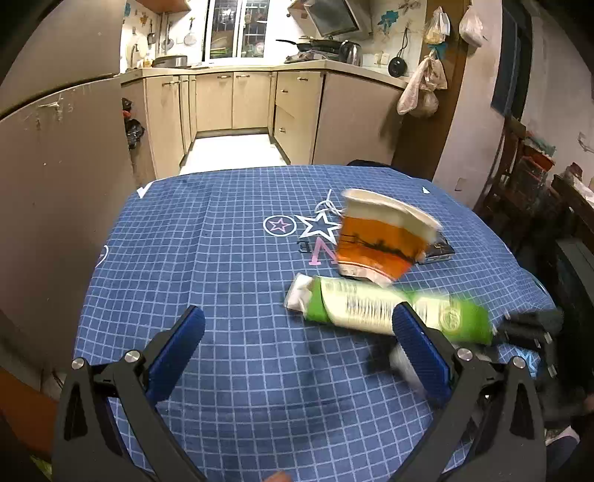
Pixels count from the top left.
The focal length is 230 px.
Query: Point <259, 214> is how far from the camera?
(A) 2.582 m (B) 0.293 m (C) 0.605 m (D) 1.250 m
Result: (B)
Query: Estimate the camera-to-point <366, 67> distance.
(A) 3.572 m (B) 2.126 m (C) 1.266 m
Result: (C)
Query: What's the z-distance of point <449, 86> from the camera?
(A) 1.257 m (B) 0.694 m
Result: (B)
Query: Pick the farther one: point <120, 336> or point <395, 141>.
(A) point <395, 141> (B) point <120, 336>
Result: (A)
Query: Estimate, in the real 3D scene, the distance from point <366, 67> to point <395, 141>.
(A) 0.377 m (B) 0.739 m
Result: (B)
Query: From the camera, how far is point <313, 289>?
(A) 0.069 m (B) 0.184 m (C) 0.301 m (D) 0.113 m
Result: (B)
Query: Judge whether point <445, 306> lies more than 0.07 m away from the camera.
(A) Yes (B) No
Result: (A)
